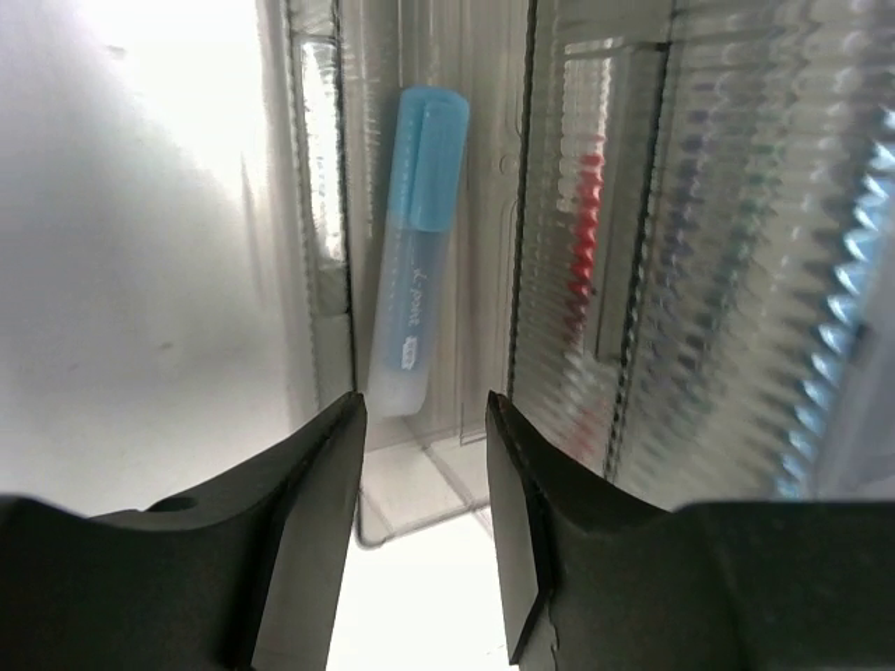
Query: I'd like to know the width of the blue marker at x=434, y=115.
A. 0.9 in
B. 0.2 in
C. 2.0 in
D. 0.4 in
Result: A
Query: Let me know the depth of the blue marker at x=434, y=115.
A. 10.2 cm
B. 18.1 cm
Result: B
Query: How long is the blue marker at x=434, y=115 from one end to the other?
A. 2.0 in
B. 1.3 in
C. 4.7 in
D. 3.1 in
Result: C
